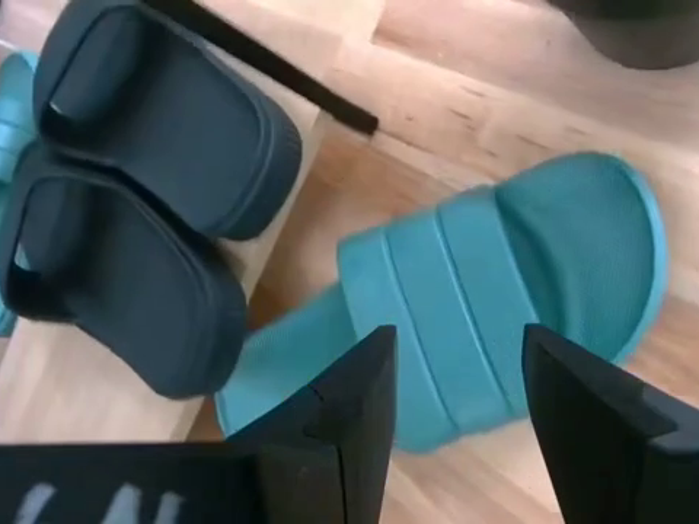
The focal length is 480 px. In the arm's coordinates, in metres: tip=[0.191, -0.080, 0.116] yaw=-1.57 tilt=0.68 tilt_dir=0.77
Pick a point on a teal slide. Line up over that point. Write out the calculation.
Teal slide: pixel (485, 312)
Spot straight below the gripper: (578, 328)
Error right in the picture ≈ -0.025 m
Error up in the picture ≈ 0.007 m
Picture right, in the arm's axes = (cos(yaw), sin(yaw)) = (cos(-1.57), sin(-1.57)) = (0.001, -1.000)
Picture up, in the arm's axes = (-sin(yaw), cos(yaw)) = (1.000, 0.001)
Move = error right * picture right + error up * picture up = -0.025 * (0.001, -1.000) + 0.007 * (1.000, 0.001) = (0.007, 0.025) m
Target = tip + move = (0.191, -0.080) + (0.007, 0.025) = (0.198, -0.055) m
Length of the move = sqrt(0.007^2 + 0.025^2) = 0.026 m
Lined up before the move (within 0.02 m)? 0.026 >= 0.02, so no
